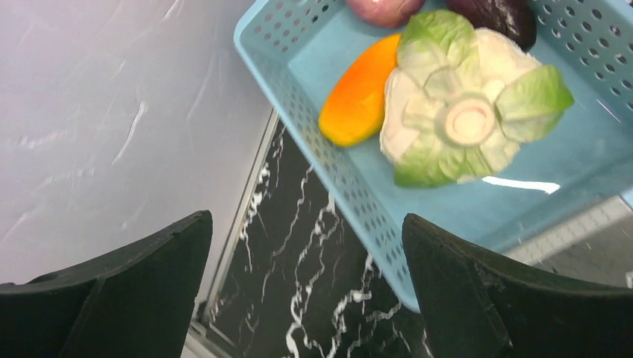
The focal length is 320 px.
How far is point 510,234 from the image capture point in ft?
0.817

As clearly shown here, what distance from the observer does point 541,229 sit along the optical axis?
0.209 m

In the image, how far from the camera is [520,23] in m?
0.238

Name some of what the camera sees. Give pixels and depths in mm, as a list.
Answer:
- pale green cabbage [463, 112]: 216 mm
- blue lattice basket [299, 96]: 334 mm

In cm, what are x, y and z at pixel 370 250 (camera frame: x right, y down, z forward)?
(4.5, 5.1, 24.2)

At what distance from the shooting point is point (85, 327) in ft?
0.216

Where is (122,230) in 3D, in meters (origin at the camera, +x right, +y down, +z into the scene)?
(-0.182, 0.046, 0.308)

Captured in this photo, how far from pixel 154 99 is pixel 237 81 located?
0.102 m

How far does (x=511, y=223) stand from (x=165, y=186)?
326 mm

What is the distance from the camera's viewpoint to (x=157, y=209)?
334 millimetres

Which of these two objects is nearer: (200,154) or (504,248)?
(504,248)

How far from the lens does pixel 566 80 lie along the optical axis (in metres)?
0.254

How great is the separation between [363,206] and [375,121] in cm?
7.6

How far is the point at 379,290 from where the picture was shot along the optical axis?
322 mm

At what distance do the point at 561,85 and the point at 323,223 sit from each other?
0.234 meters

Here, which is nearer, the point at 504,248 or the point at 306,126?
the point at 504,248

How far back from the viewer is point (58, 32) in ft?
0.686

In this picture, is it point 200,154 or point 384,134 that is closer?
point 384,134
